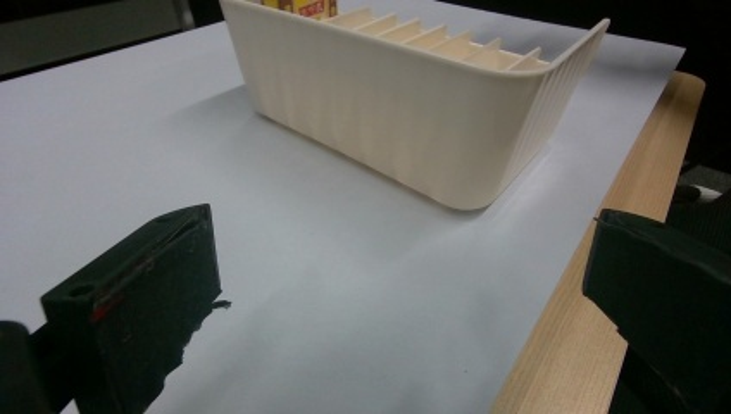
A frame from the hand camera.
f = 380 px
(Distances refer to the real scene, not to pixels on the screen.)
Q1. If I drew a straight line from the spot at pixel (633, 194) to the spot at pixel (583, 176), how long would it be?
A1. 1.8 inches

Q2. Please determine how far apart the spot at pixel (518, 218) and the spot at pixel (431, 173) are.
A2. 2.4 inches

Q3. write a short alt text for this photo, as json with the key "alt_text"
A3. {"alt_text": "view between two dark gripper fingers of a table with a white cover and a wooden edge"}

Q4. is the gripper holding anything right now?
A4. no, its fingers are open with nothing between them.

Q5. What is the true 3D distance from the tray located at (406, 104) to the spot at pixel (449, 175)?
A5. 1.8 inches

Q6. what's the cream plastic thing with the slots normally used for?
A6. storing and sorting small items

